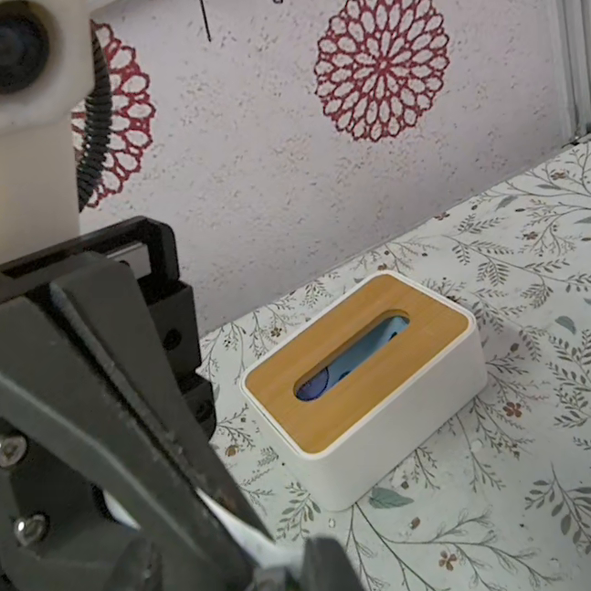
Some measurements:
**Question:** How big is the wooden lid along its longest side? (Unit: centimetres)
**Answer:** I'd guess 16.9 cm.

